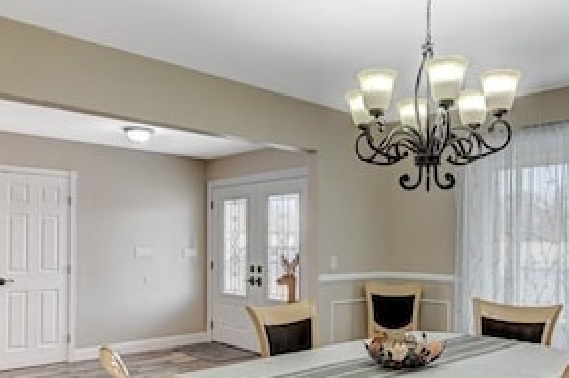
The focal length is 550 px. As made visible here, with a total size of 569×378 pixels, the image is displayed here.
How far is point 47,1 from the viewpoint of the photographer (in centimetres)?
276

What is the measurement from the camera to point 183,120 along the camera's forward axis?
363 centimetres

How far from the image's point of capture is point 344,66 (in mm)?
3656

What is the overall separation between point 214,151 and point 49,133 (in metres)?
1.80

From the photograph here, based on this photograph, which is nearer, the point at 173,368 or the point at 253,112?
the point at 253,112

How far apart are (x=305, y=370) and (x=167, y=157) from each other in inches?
198

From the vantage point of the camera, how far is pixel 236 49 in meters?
3.37

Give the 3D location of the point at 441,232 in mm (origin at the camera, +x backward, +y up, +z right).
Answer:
(-4615, -383, 1345)

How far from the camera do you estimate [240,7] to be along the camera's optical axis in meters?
2.80

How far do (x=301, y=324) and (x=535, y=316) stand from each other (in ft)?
4.40

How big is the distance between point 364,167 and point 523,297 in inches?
68.1

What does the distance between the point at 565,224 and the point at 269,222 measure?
11.4 feet

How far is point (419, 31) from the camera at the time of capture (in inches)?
120

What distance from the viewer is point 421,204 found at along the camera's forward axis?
4780 mm

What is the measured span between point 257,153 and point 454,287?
3.02 m

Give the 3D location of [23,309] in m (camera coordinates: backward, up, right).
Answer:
(-5.72, -1.27, -2.69)

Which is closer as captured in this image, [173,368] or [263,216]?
[173,368]

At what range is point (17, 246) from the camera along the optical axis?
18.9 ft

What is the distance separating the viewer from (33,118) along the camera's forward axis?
5129mm

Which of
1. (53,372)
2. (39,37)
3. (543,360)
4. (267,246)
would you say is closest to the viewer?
(543,360)

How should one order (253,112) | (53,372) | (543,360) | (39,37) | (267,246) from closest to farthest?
1. (543,360)
2. (39,37)
3. (253,112)
4. (53,372)
5. (267,246)

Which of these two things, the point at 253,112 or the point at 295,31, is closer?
the point at 295,31

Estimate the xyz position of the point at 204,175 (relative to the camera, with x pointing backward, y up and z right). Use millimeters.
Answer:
(-7302, 147, -1039)
